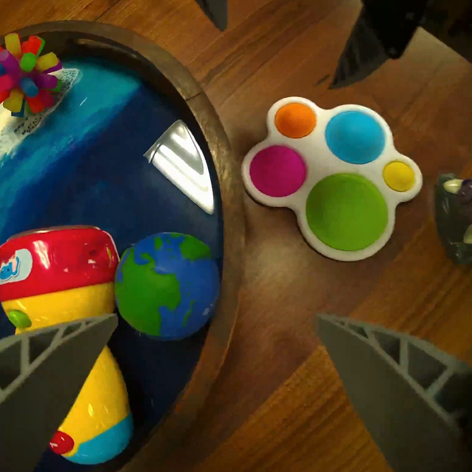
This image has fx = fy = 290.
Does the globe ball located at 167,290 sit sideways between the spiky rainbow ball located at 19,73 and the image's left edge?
no
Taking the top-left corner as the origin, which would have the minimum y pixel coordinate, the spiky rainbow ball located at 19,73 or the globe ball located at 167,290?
the spiky rainbow ball
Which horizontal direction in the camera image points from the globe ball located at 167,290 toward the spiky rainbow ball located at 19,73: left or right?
left
